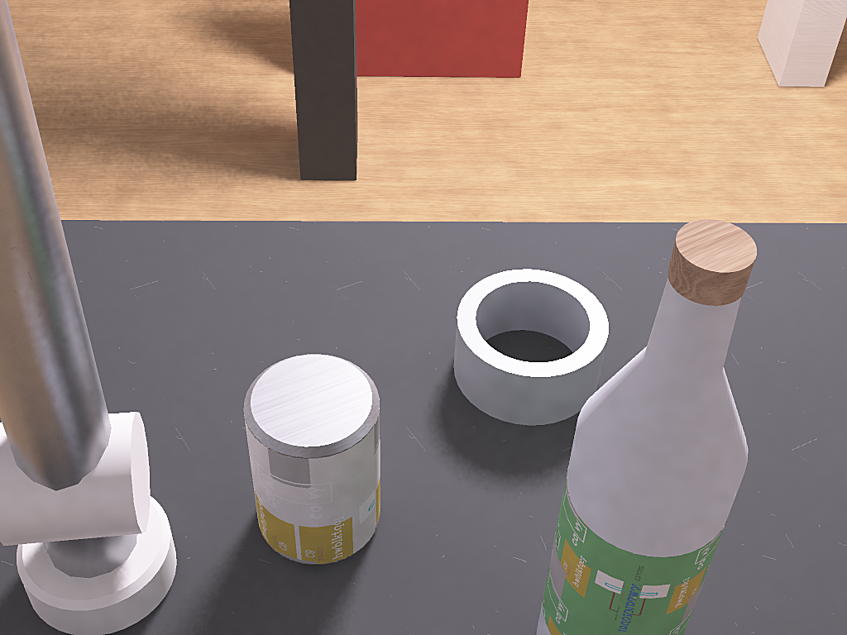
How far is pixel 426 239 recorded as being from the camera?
874 mm

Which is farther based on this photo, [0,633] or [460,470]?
[460,470]

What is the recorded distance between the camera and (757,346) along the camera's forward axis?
2.634 ft

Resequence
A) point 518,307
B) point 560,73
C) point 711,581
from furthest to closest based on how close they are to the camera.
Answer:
point 560,73 > point 518,307 > point 711,581

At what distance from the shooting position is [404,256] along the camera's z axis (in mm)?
860

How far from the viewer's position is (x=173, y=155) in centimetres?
210.8

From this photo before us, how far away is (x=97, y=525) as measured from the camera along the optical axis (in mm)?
570

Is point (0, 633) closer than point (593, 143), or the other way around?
point (0, 633)

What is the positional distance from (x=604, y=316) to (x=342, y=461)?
9.34 inches

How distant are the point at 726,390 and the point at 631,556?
0.09m

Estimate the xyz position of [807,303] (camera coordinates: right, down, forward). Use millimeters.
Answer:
(285, -10, 835)

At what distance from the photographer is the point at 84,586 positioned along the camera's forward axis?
0.61m

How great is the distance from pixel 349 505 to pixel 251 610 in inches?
3.35

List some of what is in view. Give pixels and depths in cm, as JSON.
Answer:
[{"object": "bottle", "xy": [656, 458], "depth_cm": 46.7}]

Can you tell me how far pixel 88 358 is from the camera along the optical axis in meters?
0.53

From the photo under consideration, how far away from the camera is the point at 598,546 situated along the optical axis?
0.51 m

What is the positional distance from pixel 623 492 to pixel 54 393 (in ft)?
0.86

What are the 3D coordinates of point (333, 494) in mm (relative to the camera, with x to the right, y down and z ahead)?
(-49, 96, 615)
